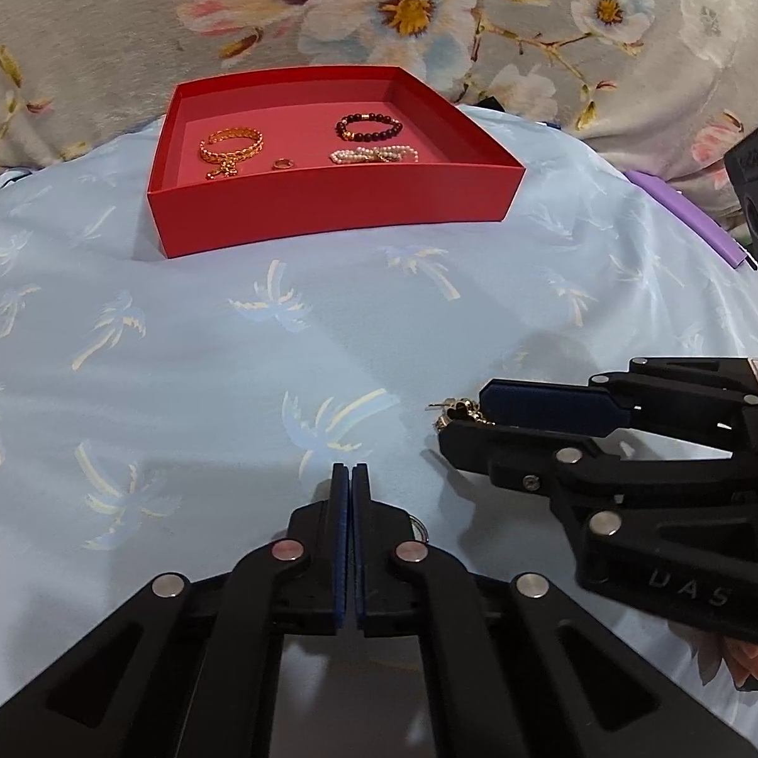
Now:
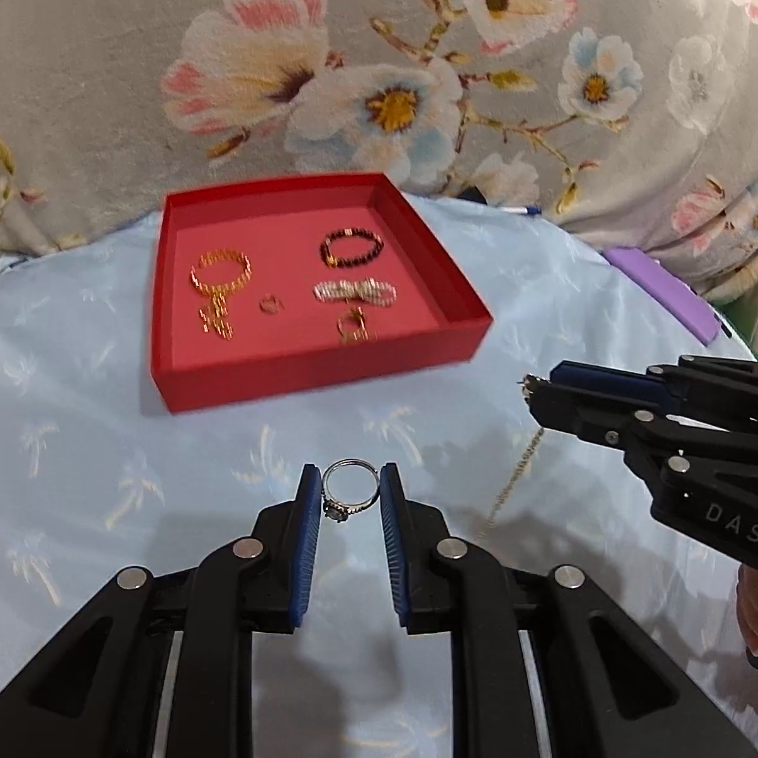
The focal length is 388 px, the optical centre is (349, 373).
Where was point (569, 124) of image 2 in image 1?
[584, 41]
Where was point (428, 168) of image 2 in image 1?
[444, 75]
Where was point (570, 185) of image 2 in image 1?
[589, 104]
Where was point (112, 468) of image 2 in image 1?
[92, 313]
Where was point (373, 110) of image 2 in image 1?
[387, 13]
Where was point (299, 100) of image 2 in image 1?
[313, 3]
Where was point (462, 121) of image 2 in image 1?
[477, 30]
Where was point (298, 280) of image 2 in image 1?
[313, 149]
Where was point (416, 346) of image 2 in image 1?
[444, 185]
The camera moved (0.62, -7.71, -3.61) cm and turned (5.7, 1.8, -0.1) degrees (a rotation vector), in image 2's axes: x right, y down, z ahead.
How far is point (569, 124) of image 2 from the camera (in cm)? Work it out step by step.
Match in image 1: (584, 41)
Lens distortion: too large to triangulate
Estimated depth ~ 40.6 cm
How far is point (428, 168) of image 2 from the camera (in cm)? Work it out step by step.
Match in image 1: (444, 75)
Lens distortion: too large to triangulate
Estimated depth ~ 46.9 cm
